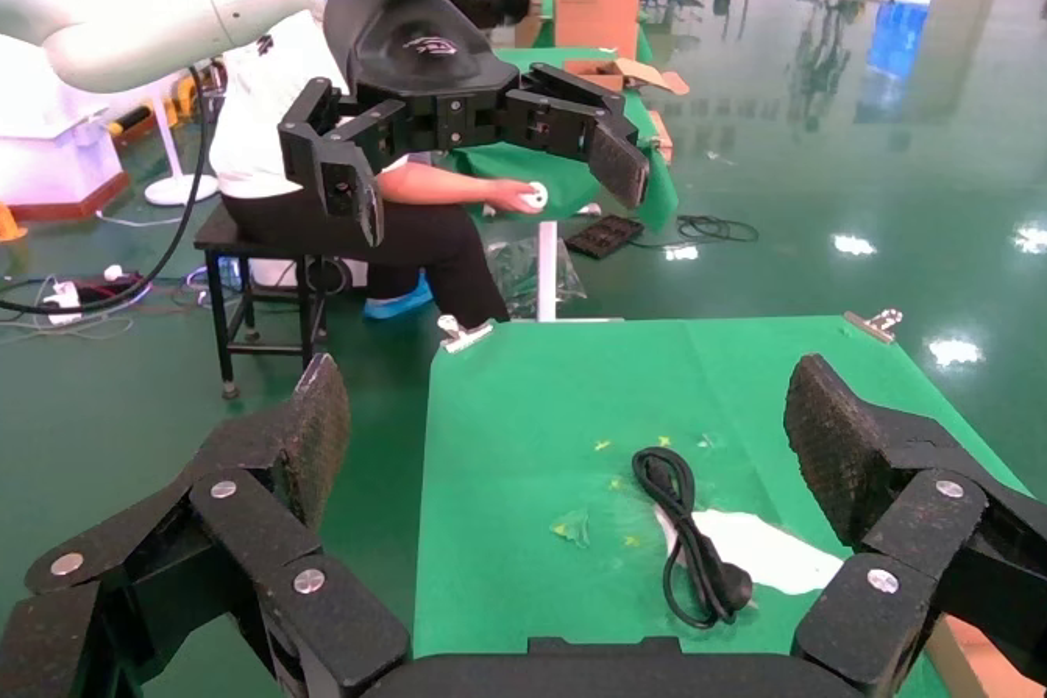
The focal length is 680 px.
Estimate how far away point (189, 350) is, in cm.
205.8
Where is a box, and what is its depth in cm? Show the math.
Position in the image: (595, 10)
Edges: (556, 21), (637, 21)
Apparent size = 637 − 556 = 81 px
Actual size ≈ 27.4 cm
Depth = focal length × actual size ÷ apparent size = 680 × 27.4 ÷ 81 = 230.0 cm
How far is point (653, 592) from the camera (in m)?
0.579
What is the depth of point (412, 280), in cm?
220.1
